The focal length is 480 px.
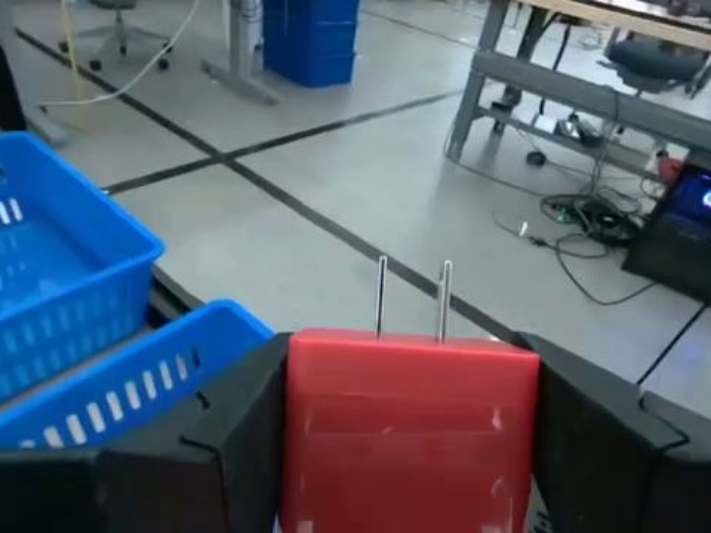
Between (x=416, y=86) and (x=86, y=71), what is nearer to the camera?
(x=86, y=71)

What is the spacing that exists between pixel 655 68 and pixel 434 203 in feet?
4.610

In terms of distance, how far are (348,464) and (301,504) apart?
0.010 metres

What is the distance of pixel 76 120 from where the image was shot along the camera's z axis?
2.211 meters

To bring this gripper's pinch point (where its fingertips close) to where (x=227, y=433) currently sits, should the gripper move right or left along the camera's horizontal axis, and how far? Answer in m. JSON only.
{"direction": "left", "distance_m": 0.026}

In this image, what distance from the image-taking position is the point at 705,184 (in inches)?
69.35

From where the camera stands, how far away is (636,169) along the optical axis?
2.223 metres

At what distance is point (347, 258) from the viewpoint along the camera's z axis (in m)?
1.707

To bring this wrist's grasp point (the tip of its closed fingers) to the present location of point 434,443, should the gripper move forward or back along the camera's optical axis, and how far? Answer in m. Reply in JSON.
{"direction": "back", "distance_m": 0.029}

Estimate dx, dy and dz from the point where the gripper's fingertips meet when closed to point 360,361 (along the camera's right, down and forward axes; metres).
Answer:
(-0.009, -0.003, -0.028)

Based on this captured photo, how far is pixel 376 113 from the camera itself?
2.858 metres

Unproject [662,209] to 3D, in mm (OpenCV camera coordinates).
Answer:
(1199, -223, 1865)

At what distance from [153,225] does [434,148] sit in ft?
5.069

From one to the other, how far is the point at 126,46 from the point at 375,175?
1.949 m

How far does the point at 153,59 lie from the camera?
2896 millimetres

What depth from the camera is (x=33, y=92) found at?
2304 mm

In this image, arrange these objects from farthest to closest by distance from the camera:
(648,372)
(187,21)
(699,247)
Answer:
1. (187,21)
2. (699,247)
3. (648,372)

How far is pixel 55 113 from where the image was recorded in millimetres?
2246

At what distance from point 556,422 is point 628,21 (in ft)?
8.376

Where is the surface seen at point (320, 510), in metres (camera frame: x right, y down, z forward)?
(-0.006, 0.041, 0.079)

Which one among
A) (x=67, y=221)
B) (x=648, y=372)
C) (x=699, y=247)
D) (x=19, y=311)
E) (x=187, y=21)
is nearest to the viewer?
(x=19, y=311)

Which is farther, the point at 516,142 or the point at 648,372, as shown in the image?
the point at 516,142

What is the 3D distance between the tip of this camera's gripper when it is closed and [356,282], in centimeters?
150.5

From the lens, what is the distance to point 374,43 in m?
3.907

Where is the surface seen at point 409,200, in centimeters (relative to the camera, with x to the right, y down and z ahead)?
(23.7, -28.9, 211.1)

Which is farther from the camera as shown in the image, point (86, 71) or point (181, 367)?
point (86, 71)
